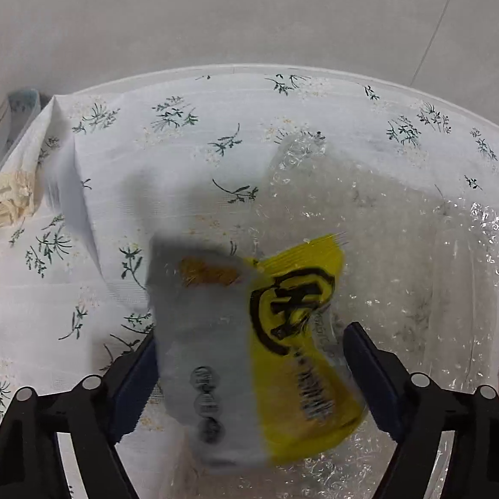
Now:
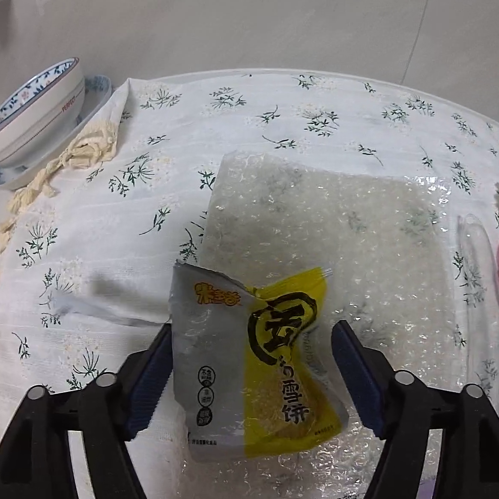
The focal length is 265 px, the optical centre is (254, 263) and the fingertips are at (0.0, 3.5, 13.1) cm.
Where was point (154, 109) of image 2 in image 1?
[86, 133]
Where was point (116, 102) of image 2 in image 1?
[32, 137]
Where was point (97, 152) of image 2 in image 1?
[13, 210]
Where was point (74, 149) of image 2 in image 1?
out of view
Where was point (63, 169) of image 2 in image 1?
out of view
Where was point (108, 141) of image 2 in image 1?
[24, 195]
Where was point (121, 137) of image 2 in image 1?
[41, 183]
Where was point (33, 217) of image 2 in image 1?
out of view
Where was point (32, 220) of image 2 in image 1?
out of view
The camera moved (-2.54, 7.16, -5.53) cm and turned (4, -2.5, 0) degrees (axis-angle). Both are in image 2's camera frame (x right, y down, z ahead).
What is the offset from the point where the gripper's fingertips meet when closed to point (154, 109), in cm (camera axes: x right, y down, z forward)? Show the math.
Same point in image 1: (86, 133)
Lens distortion: too large to triangulate
Estimated depth ≈ 23.8 cm
Right of the camera ≈ -10.9 cm
Down from the camera ≈ -16.8 cm
Offset = (right, down, depth) − fingertips = (-10.9, -16.8, 23.8) − (0.0, 3.5, 13.1) = (-10.9, -20.3, 10.7) cm
Would closing now pinch that exact spot? no
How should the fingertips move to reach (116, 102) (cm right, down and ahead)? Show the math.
Same point in image 1: (32, 137)
Lens distortion: too large to triangulate
Estimated depth ≈ 19.6 cm
Right of the camera ≈ -13.4 cm
Down from the camera ≈ -15.7 cm
Offset = (right, down, depth) − fingertips = (-13.4, -15.7, 19.6) − (0.0, 3.5, 13.1) = (-13.4, -19.2, 6.5) cm
Would closing now pinch that exact spot? no
